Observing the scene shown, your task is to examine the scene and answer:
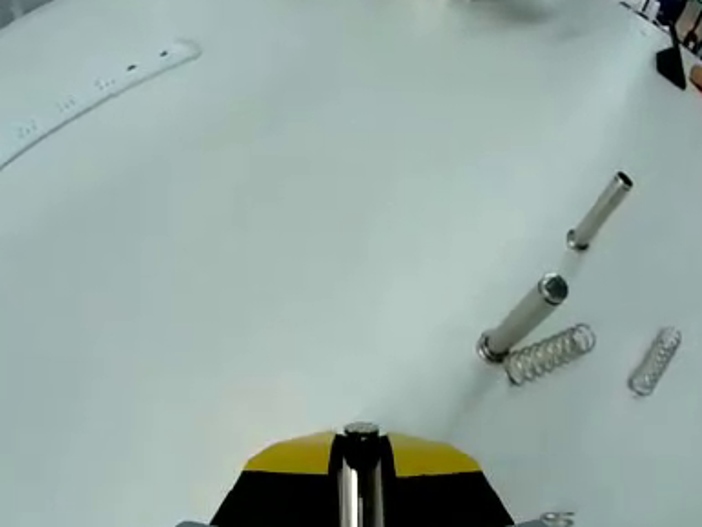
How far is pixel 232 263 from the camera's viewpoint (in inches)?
7.20

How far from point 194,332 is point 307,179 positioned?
0.11 meters

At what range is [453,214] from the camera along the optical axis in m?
0.21

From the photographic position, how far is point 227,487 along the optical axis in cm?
12.6

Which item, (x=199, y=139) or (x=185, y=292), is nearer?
(x=185, y=292)

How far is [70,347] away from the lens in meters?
0.15

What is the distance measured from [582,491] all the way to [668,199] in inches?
10.99

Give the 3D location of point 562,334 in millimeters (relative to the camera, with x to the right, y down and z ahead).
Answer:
(105, 35, 169)

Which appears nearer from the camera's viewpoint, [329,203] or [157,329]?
[157,329]

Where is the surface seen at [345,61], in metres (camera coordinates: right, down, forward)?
(-0.005, -0.178, 0.307)

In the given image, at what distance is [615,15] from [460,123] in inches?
43.70

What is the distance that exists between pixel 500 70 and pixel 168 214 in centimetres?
33.7

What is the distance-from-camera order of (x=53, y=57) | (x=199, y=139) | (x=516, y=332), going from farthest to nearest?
(x=53, y=57) → (x=199, y=139) → (x=516, y=332)

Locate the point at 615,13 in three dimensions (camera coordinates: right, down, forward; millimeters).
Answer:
(842, -801, 820)

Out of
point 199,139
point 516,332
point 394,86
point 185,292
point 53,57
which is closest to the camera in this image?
point 516,332

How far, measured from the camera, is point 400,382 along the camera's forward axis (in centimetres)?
15.8

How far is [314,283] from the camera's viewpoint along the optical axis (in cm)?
18.1

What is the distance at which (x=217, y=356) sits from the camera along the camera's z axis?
0.513 feet

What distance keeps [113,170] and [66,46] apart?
0.32 m

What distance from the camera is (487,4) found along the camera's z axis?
1.614 feet

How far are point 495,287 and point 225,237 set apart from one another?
5.55 inches

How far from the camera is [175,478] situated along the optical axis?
12.5 centimetres

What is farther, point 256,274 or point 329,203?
point 329,203
